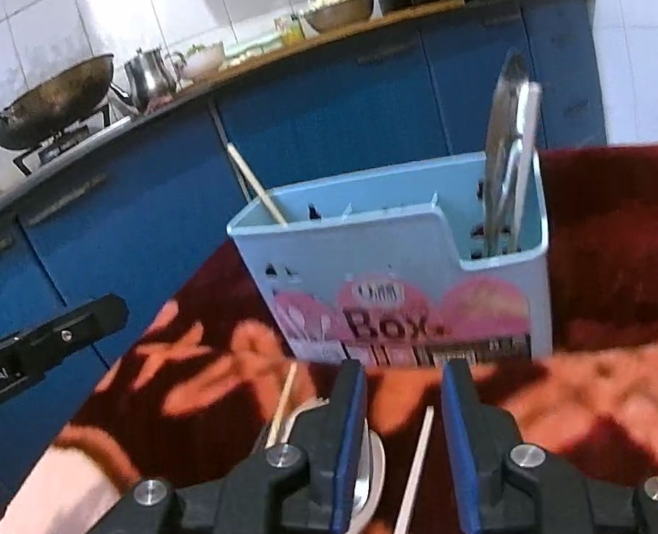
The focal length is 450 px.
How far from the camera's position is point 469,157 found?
0.828 feet

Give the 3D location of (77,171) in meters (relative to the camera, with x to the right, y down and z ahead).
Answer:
(-0.408, -0.147, 0.618)

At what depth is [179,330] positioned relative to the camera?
43.6cm

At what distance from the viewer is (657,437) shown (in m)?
0.157

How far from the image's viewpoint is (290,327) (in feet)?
0.997

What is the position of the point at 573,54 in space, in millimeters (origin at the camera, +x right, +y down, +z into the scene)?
(730, -663, 1104)

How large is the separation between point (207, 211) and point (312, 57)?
13.23 inches

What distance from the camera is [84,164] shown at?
620 millimetres

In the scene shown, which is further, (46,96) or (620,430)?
(46,96)

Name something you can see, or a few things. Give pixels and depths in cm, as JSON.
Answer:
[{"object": "spoon", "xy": [362, 516], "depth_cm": 18.6}, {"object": "chopstick", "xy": [404, 511], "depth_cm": 18.5}]

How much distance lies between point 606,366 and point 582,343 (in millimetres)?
46

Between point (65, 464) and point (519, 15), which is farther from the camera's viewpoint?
point (519, 15)

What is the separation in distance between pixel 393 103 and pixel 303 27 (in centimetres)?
51.1

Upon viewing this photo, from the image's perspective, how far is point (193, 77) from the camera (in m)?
0.888

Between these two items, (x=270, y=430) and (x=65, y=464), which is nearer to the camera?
(x=270, y=430)

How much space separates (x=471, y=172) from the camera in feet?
0.833

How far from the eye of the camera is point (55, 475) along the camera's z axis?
0.960ft

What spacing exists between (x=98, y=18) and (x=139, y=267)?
749 millimetres
